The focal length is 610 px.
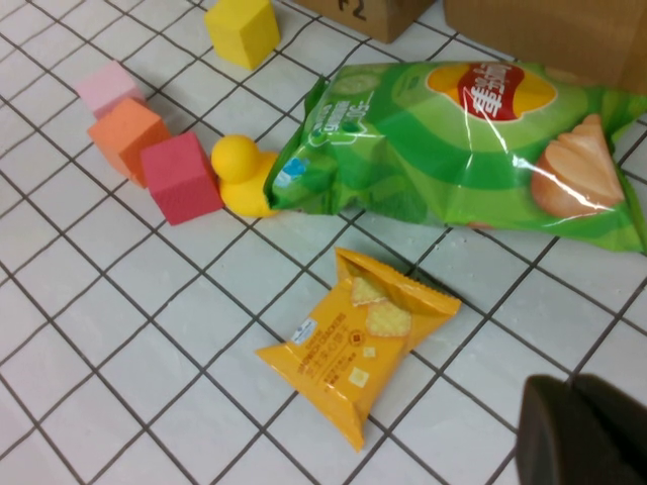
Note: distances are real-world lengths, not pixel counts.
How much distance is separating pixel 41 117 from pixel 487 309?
13.29 inches

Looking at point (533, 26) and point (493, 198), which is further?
point (533, 26)

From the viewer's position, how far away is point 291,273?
0.344 metres

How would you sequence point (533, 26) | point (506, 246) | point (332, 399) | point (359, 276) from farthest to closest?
point (533, 26) → point (506, 246) → point (359, 276) → point (332, 399)

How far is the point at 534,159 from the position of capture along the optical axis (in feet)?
0.895

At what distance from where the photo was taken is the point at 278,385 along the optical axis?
0.311 meters

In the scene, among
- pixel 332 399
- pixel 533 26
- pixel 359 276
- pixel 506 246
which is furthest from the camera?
pixel 533 26

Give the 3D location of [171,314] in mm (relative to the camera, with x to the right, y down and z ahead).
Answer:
(-84, 33, 343)

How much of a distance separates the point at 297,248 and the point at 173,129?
0.446 ft

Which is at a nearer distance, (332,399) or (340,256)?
(332,399)

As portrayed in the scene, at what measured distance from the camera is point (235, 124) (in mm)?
410

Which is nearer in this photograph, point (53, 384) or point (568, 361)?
point (568, 361)

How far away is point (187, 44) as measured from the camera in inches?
18.02

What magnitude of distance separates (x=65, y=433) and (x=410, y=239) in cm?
20.9

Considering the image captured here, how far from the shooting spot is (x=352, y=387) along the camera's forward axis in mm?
280

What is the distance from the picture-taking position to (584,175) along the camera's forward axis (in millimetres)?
265

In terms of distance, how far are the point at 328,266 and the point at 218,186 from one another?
0.085 m

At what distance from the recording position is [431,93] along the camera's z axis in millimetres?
292

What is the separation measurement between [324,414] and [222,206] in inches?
5.89

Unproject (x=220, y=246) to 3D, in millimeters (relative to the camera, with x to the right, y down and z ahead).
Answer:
(-59, -6, 362)

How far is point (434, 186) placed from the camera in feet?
0.966

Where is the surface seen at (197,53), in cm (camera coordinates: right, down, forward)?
(-9.0, -14.9, 45.2)

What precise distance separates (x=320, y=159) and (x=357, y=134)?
24mm
